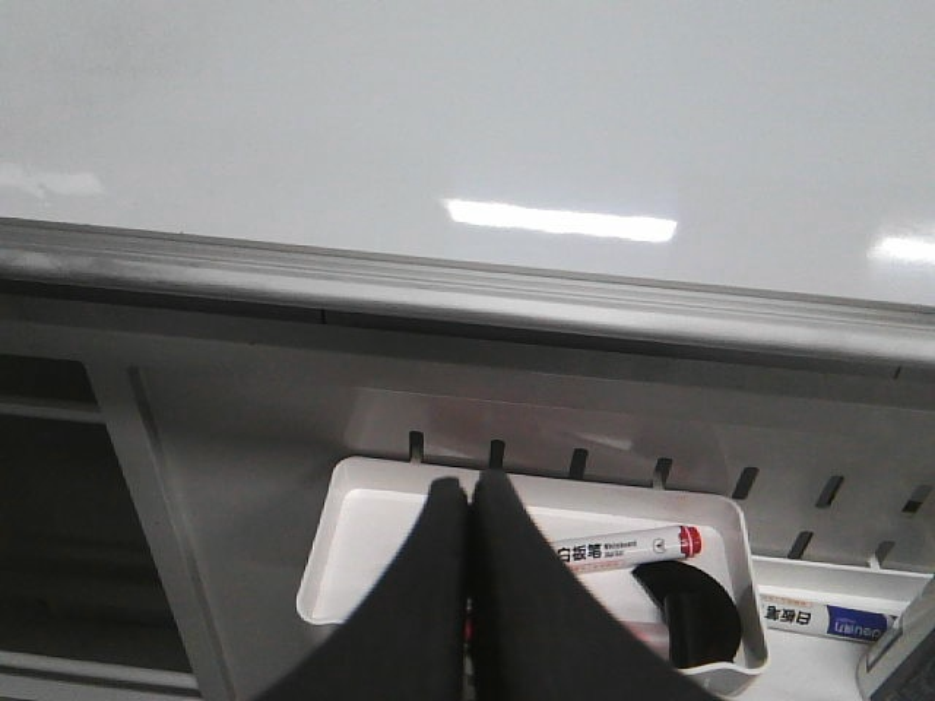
As the picture shows it, must the white tray located at [374, 500] be moved right or left so that it lines up with the unmoving gripper?
Answer:
Right.
Is the white tray located at [374, 500] to the right of the marker located at [611, 551] or to the left of it, in the image?
Answer:
Left.
If the gripper were moved 0.47m forward, would its fingertips stop short of the white tray located at [374, 500]?
Answer:
No.
